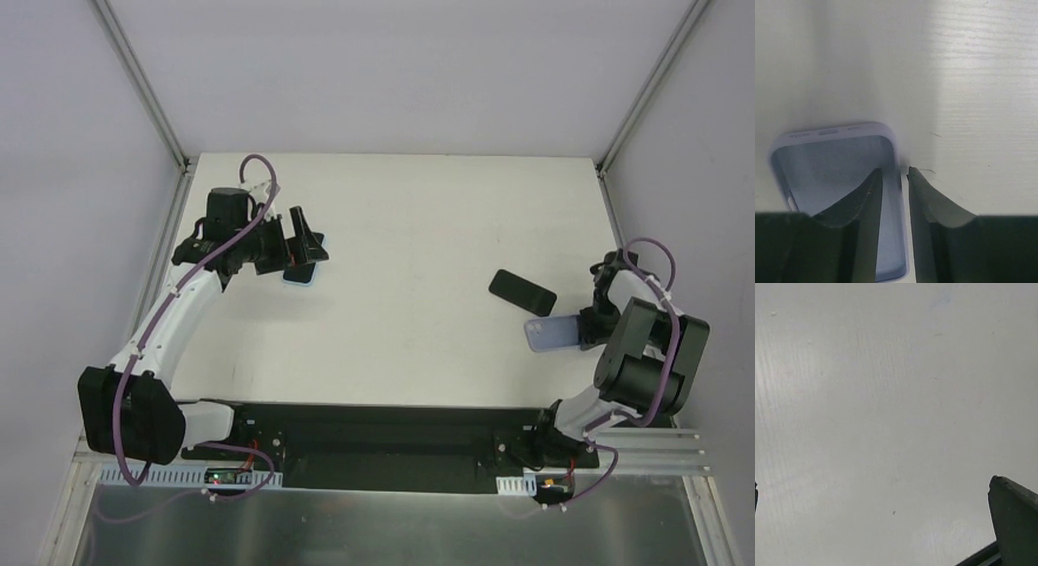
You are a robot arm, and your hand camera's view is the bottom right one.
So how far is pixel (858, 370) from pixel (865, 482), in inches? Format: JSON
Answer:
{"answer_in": 4.1}
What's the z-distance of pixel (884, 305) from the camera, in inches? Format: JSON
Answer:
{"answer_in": 13.9}
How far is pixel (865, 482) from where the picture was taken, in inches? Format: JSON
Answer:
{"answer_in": 14.3}
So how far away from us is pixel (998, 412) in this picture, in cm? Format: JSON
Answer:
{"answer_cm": 47.0}
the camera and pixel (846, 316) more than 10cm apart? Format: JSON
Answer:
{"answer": true}
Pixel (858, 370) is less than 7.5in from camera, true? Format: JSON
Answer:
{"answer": false}
